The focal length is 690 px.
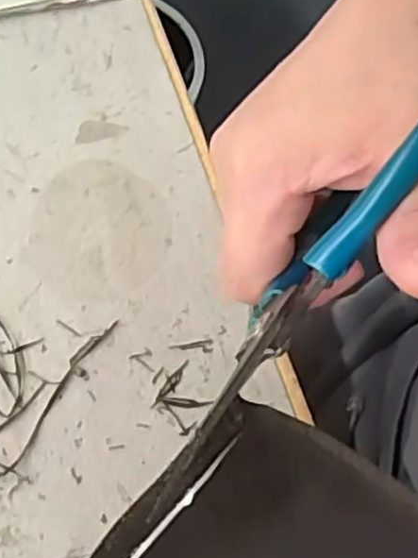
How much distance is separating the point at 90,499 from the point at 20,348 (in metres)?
0.071

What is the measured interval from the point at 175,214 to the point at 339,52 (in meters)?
0.121

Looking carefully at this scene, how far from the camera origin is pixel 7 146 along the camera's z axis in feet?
1.099

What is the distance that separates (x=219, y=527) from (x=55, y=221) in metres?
0.186

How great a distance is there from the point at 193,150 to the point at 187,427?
0.137 m

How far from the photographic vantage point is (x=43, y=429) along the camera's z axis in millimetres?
284

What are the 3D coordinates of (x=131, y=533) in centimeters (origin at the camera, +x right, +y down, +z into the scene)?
(-2.0, 6.3, 17.1)

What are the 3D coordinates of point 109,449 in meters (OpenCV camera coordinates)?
(-0.042, 0.071, 0.285)

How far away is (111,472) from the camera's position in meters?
0.281

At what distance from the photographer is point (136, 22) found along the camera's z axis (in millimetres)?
377

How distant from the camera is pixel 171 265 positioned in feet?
1.057

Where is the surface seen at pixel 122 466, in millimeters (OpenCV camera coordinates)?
(-37, 77, 283)

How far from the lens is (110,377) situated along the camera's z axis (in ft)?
0.976

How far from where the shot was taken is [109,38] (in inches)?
14.60

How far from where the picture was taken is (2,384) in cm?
28.7

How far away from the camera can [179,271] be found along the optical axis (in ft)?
1.056
